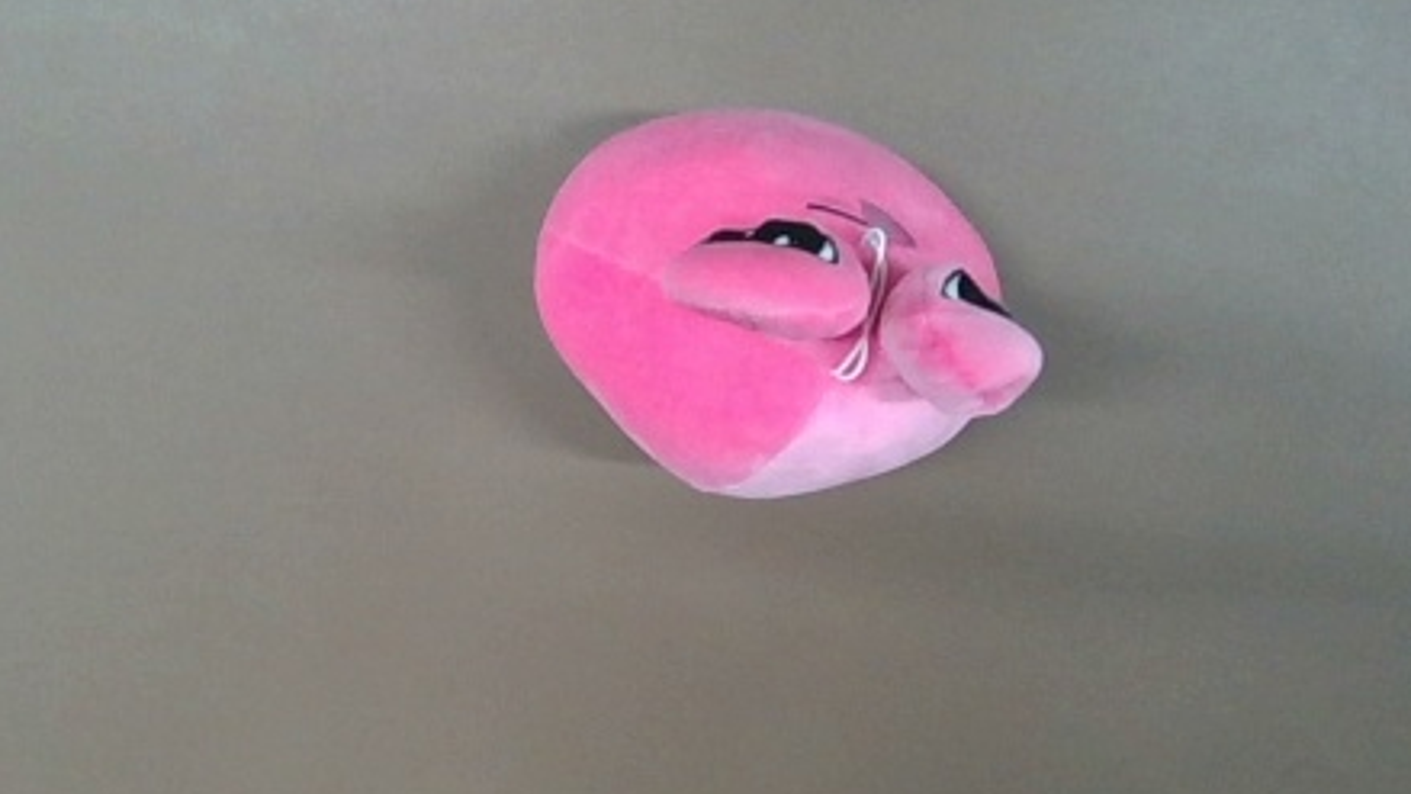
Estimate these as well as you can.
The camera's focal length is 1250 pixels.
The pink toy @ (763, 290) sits 38 centimetres from the camera.
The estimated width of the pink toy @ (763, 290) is 15 centimetres.
